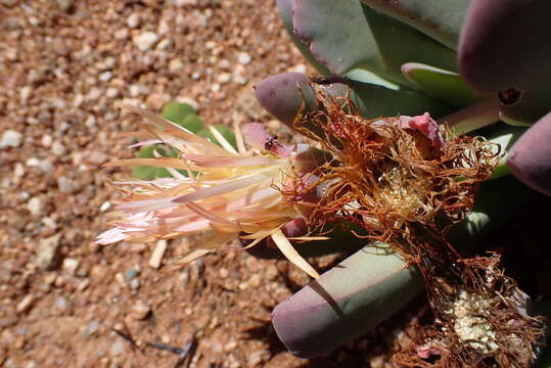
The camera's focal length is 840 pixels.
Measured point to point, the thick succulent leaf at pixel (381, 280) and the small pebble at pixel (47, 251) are 95 mm apart.
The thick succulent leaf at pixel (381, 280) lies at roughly 136 mm from the camera.
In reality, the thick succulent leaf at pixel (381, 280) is 11 mm wide.
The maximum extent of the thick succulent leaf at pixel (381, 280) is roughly 47 mm.
